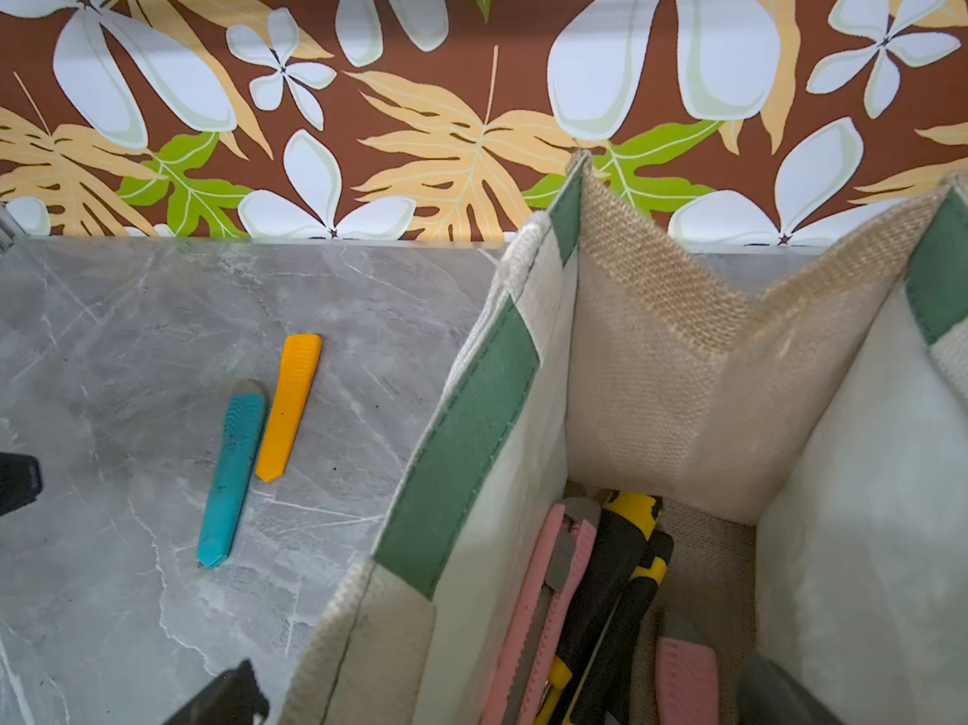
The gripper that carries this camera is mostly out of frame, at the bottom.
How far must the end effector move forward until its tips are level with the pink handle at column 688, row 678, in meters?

The axial distance from the jaws to the pink handle at column 688, row 678 is 0.133 m.

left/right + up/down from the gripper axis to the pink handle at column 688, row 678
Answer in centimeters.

The alignment correction needed for the pink handle at column 688, row 678 in the gripper frame is 11.6 cm to the right and 16.9 cm down.

